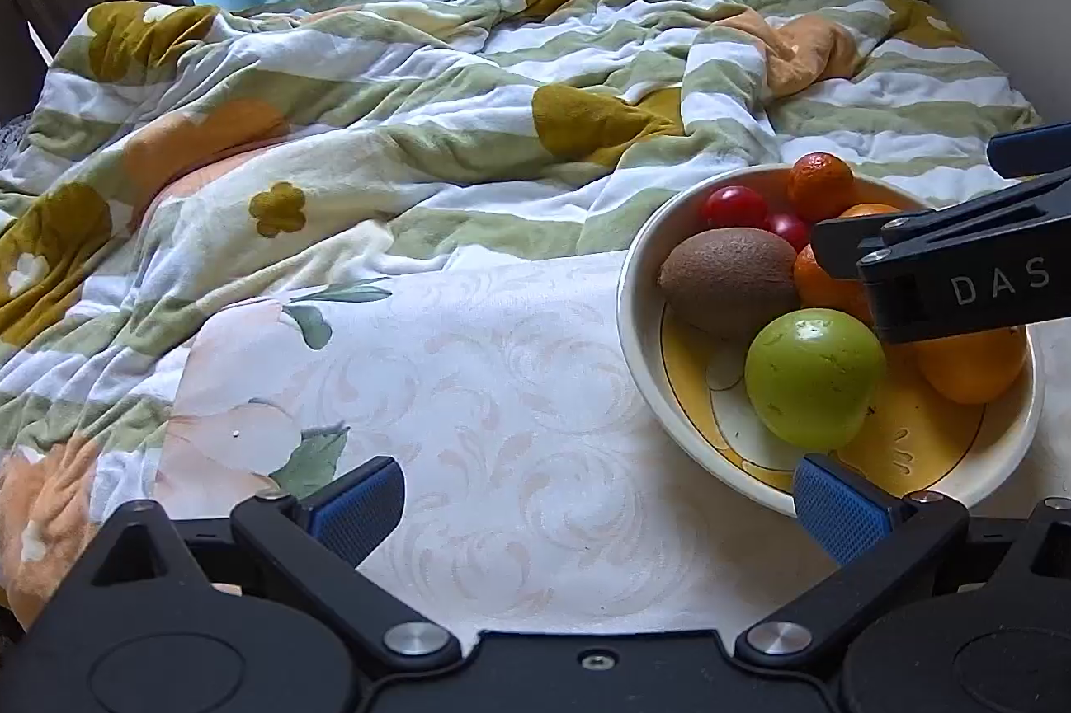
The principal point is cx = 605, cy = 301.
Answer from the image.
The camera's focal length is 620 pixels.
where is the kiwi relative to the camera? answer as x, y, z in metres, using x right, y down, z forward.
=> (0.054, -0.016, 0.252)
